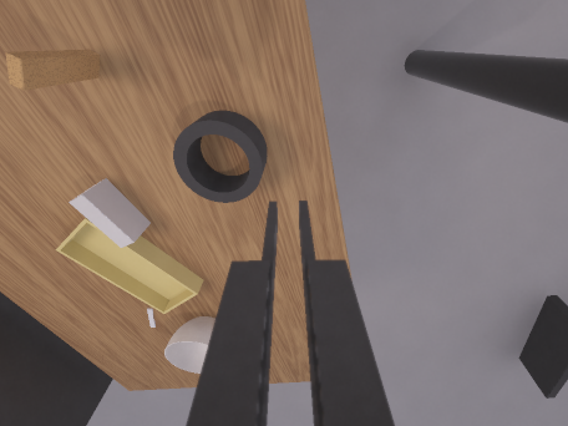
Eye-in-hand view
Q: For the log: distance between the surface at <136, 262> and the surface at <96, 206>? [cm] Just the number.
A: 16
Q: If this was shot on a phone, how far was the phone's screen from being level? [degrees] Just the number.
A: 36
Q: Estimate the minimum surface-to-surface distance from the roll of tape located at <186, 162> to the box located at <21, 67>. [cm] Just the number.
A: 12
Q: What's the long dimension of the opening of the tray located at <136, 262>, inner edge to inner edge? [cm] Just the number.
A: 21
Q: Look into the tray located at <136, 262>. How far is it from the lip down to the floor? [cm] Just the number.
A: 3
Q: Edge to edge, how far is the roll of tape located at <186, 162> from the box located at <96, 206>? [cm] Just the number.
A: 14
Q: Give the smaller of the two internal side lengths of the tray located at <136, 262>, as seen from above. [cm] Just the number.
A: 10
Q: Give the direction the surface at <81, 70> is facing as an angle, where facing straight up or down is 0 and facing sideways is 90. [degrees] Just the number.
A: 90
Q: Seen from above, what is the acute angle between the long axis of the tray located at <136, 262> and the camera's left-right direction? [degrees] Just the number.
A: 49
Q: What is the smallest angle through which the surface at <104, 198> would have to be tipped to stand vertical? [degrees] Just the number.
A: 0
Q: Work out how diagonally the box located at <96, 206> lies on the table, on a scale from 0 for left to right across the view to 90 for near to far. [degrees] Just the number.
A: 62
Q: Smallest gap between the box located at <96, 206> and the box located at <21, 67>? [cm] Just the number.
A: 14
